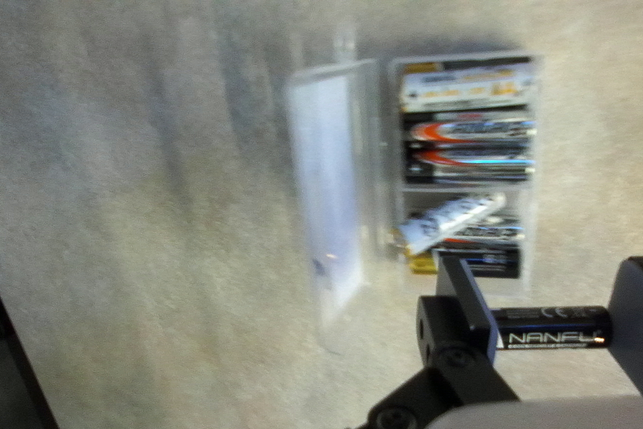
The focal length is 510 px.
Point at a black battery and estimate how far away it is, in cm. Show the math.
Pixel: (554, 326)
Edges: (551, 306), (552, 348)
Size in pixels = sqrt((552 - 551)^2 + (348 - 306)^2) = 42 px
True size: about 1.3 cm
Depth = focal length * true size / size in pixels = 510 * 1.3 / 42 = 15.8 cm
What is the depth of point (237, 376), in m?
0.310
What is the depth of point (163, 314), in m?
0.305
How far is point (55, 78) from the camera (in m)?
0.259
